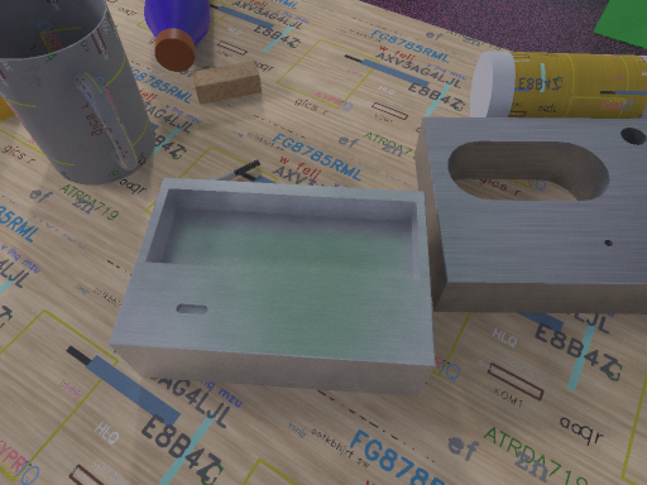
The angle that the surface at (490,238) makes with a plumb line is 90°.
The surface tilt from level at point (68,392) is 0°.
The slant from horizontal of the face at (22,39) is 89°.
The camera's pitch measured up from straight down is 33°.
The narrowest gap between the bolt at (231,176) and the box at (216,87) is 7.5 cm.
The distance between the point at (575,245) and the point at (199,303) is 20.5 cm.
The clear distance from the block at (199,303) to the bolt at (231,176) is 3.0 cm.
